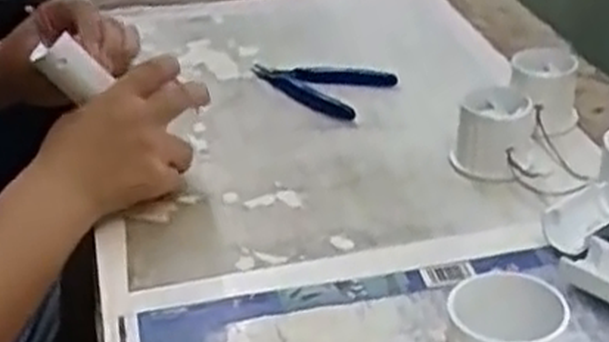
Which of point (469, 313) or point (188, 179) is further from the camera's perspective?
point (188, 179)

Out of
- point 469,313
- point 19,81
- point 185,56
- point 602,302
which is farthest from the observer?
point 185,56

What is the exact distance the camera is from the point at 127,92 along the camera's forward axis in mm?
612

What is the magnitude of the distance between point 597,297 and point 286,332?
0.186 m

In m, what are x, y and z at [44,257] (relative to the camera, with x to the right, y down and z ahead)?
(-0.146, 0.049, 0.522)

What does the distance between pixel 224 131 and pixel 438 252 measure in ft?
0.754

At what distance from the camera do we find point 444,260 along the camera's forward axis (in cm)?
57.2

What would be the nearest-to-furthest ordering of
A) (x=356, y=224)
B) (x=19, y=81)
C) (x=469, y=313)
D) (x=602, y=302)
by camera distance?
(x=469, y=313)
(x=602, y=302)
(x=356, y=224)
(x=19, y=81)

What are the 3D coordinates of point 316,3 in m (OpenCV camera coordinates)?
(0.012, -0.169, 0.937)

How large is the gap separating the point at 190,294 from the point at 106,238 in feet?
0.258

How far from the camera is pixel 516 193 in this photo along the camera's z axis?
0.634 metres

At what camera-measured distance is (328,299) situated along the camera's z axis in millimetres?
543

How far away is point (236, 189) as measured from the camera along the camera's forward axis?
0.638 m

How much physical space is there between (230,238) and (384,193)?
11.0 cm

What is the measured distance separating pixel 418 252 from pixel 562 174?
128mm

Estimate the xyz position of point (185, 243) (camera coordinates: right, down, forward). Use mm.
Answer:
(-77, 47, 592)

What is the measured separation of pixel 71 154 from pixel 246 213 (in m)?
0.123

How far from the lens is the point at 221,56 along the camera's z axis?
826 mm

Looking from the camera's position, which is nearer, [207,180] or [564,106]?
[207,180]

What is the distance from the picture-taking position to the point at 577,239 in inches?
22.50

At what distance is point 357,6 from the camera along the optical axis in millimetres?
902

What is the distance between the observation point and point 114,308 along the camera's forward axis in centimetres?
53.0

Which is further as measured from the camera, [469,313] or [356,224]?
[356,224]
